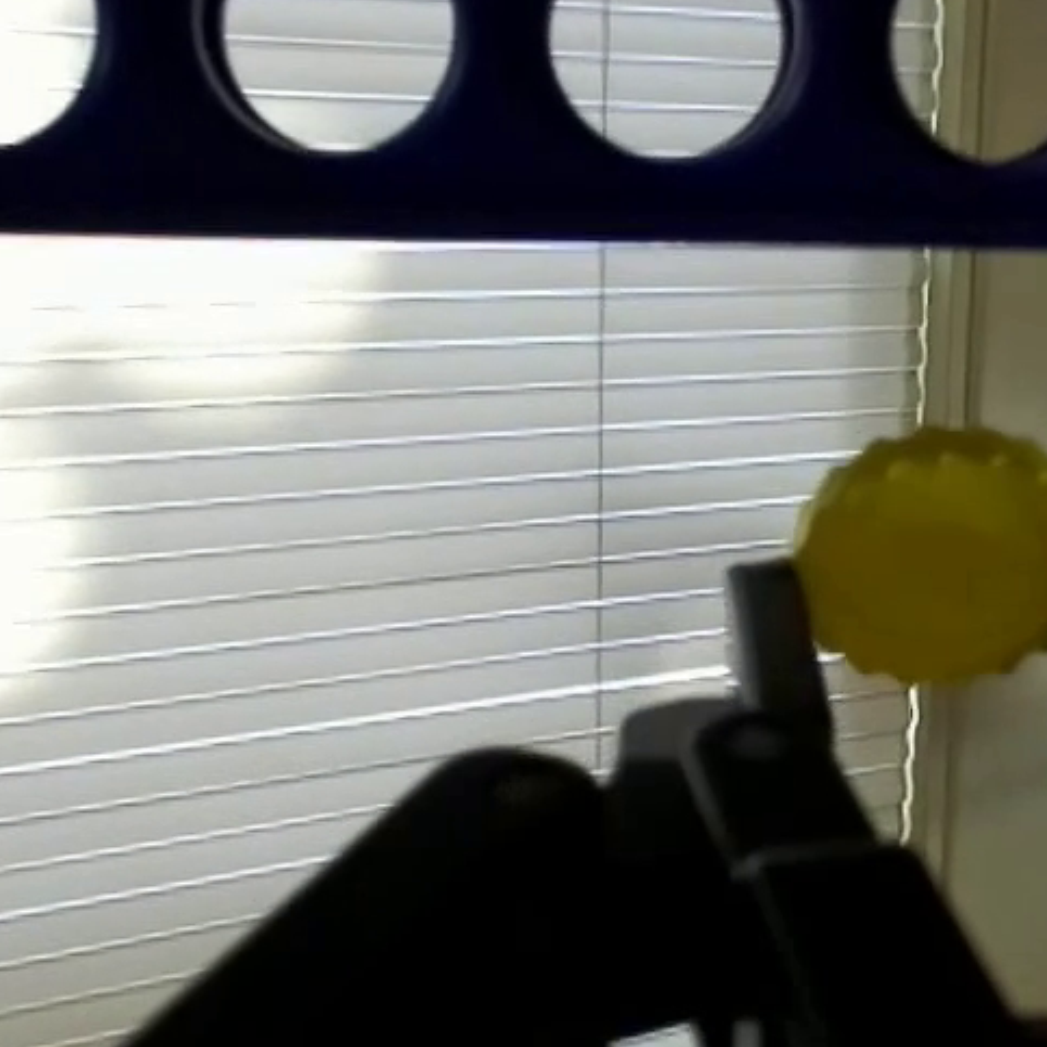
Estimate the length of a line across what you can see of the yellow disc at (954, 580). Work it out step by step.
Actual size ≈ 2.8 cm
Edge pixels: (910, 430), (982, 675)
Size in the image = √((982 - 910)² + (675 - 430)²) = 255 px
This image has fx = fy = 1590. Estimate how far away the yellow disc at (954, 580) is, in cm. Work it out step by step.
Distance = focal length · actual size / size in the image = 1590 · 2.8 / 255 = 17.5 cm
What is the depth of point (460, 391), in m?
0.701
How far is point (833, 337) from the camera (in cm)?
77.7
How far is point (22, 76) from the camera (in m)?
0.605
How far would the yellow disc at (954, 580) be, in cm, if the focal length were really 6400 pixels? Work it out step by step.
Distance = focal length · actual size / size in the image = 6400 · 2.8 / 255 = 70.3 cm
